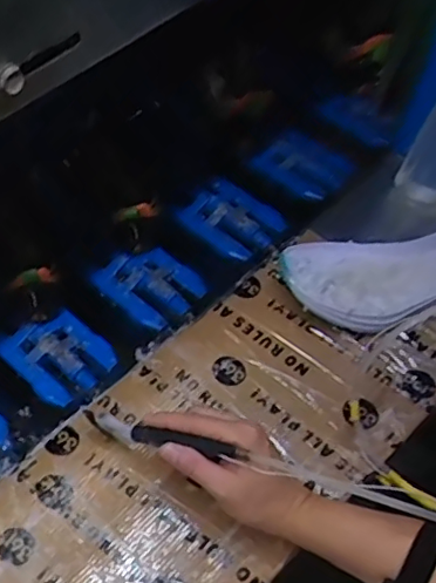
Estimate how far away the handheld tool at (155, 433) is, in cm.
57.9
